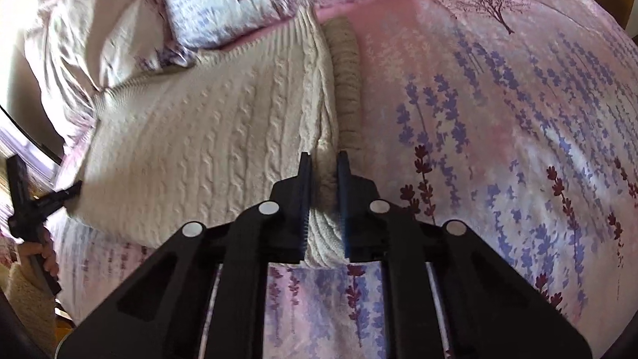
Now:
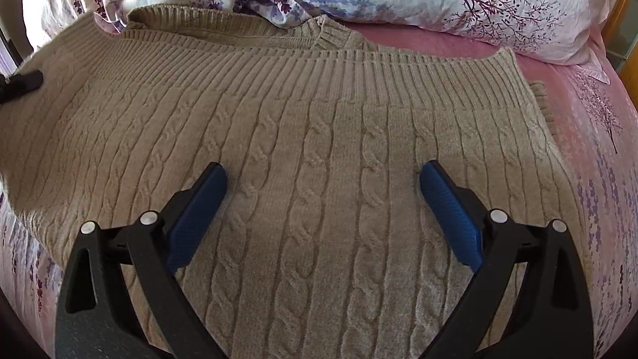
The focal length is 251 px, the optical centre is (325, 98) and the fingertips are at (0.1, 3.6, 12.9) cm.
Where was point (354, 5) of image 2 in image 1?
[214, 35]
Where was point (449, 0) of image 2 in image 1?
[256, 1]
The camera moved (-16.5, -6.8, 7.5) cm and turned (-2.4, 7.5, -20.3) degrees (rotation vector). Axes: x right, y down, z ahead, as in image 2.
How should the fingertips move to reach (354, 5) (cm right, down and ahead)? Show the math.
Match in image 1: (214, 35)
Lens distortion: too large to triangulate
Depth by eye ≈ 19.5 cm
Right of the camera ≈ 2.4 cm
Down from the camera ≈ -7.6 cm
Offset = (right, down, depth) - fingertips = (2.4, -7.6, 19.5) - (0.1, 3.6, 12.9) = (2.3, -11.2, 6.6) cm
Would closing now pinch that exact spot? no
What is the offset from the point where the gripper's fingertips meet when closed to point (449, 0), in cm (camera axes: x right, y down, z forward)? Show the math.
Match in image 1: (256, 1)
Lens distortion: too large to triangulate
Depth by eye ≈ 17.1 cm
Right of the camera ≈ 9.9 cm
Down from the camera ≈ -7.8 cm
Offset = (right, down, depth) - fingertips = (9.9, -7.8, 17.1) - (0.1, 3.6, 12.9) = (9.8, -11.4, 4.2) cm
Would closing now pinch that exact spot? no
